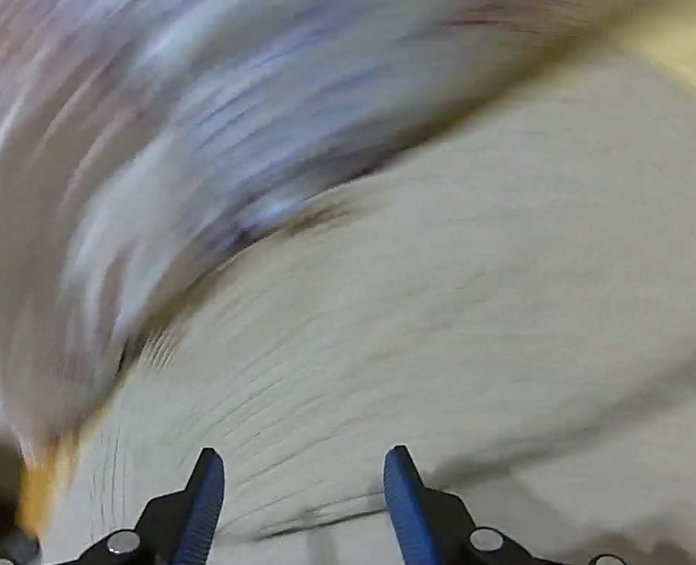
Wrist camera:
- Quick one: depth of the spot at (541, 473), in meters? Leave out the unit.
= 0.117
- Can you tell if the spot at (648, 375) is closer to the camera than the spot at (51, 190)? Write 1 for yes and 0 for no.
= 1
- Give the 3D distance separating the spot at (97, 180) and the spot at (161, 136). Give it in meters. Leave out the unit.
= 0.053
- Which one is more distant from the lens: the spot at (293, 455) or the spot at (161, 136)?
= spot at (161, 136)
- Estimate the distance between the camera and the spot at (21, 159). Give it in meters. Leave out the unit.
= 0.229
- Camera distance of the spot at (97, 180), in meters? Leave out the unit.
= 0.258
